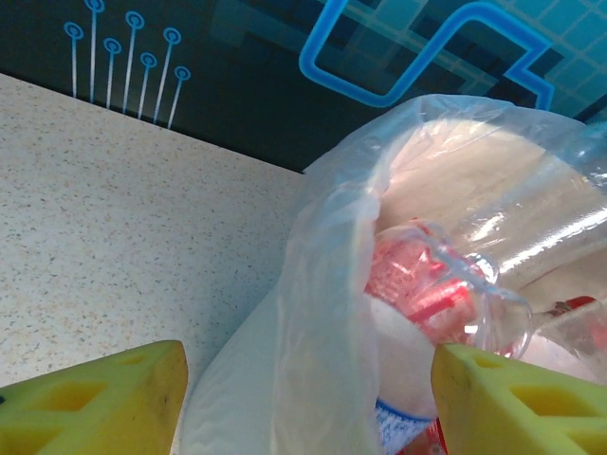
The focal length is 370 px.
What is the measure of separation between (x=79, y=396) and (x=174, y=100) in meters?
0.43

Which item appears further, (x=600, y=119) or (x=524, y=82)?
(x=600, y=119)

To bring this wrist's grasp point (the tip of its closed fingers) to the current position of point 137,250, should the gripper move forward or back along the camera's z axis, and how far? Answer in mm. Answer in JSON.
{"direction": "forward", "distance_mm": 287}

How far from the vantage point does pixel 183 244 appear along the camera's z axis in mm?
406

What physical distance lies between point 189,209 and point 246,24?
8.18 inches

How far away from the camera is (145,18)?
0.36 meters

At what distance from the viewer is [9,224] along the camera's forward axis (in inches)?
13.29

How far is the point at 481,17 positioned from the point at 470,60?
4.7 centimetres

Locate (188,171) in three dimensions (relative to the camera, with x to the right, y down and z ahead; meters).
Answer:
(-0.142, -0.069, 0.456)

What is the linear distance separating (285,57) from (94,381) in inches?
15.50

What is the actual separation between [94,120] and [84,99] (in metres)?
0.04

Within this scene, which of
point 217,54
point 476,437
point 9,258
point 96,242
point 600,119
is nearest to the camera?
point 476,437

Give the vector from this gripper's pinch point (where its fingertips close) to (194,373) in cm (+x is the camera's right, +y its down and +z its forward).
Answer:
(-10.4, 10.4, 25.3)

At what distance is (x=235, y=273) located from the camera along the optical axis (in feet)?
1.37

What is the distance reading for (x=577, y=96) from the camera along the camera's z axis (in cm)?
44.0

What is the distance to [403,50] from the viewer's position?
39.3cm

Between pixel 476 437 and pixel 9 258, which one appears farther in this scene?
pixel 9 258

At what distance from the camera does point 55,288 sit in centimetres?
32.9

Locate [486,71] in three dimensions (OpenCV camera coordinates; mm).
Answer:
(207, -176, 414)

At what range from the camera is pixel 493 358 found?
7.9 centimetres

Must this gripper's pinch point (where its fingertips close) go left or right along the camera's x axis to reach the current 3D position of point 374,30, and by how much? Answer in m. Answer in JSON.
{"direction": "right", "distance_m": 0.071}

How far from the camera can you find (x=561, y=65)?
40.8 centimetres

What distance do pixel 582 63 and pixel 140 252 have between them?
0.52 meters

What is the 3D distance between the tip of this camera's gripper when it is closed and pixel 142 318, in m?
0.30

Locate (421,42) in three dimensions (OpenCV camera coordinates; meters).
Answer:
(0.124, -0.195, 0.386)

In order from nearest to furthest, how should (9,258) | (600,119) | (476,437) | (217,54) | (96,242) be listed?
(476,437) < (9,258) < (96,242) < (217,54) < (600,119)
